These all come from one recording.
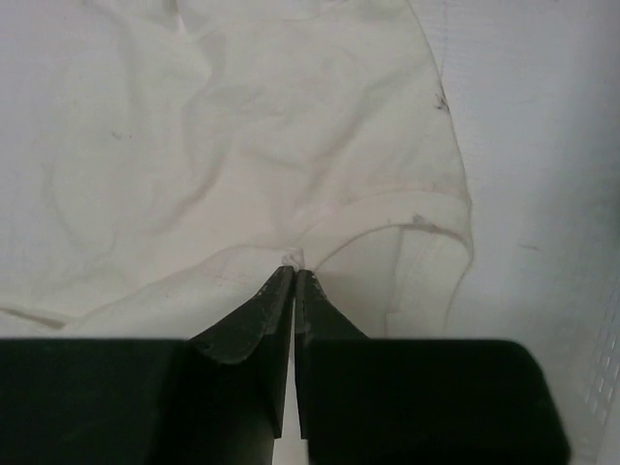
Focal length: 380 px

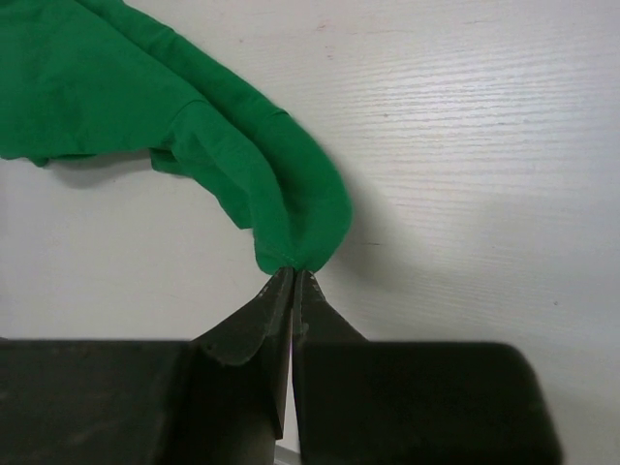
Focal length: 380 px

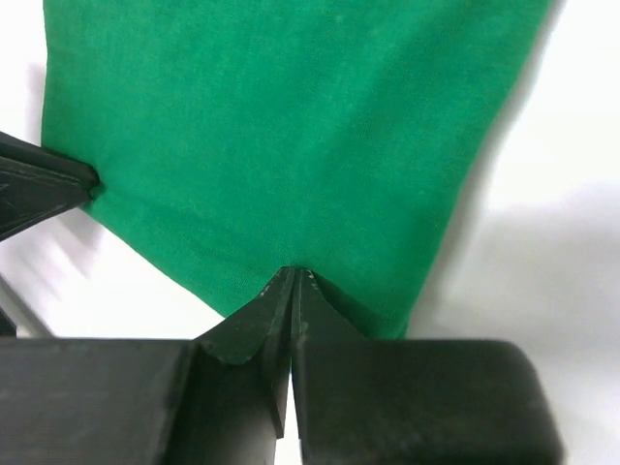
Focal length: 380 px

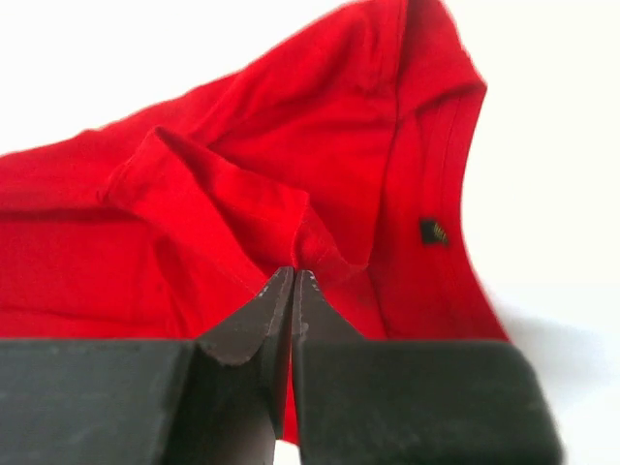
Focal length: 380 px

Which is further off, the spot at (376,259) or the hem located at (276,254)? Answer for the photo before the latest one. the hem located at (276,254)
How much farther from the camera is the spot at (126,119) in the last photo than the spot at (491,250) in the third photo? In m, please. 0.191 m
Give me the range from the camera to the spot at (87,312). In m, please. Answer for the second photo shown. 0.368 m
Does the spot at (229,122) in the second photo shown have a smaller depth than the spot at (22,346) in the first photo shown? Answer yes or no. no
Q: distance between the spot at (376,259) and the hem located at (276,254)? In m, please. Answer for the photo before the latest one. 0.047 m
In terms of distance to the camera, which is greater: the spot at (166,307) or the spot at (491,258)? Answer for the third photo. the spot at (166,307)
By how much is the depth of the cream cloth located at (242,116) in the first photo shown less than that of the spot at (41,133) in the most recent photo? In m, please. 0.095 m
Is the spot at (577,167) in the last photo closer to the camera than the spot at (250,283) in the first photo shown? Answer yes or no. yes
